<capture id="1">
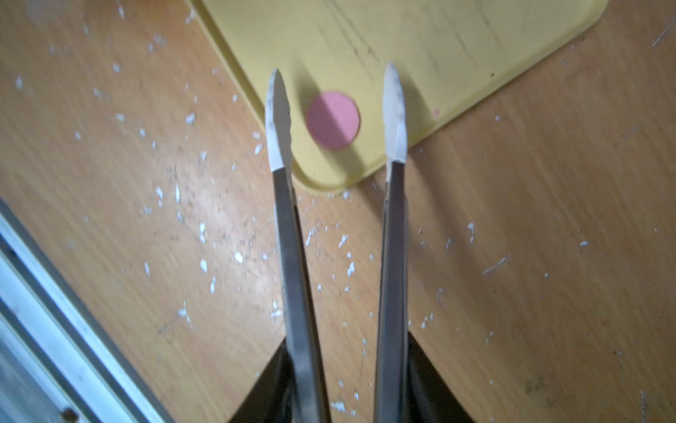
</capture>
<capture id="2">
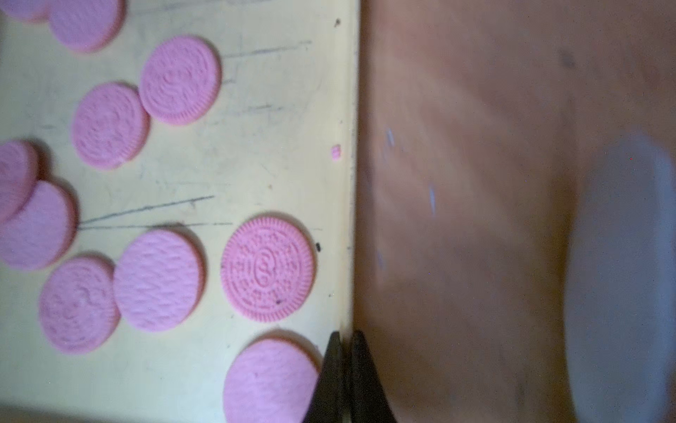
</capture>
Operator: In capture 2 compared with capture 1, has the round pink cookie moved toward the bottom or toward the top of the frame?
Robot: toward the bottom
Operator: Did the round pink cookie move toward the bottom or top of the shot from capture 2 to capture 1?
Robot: top
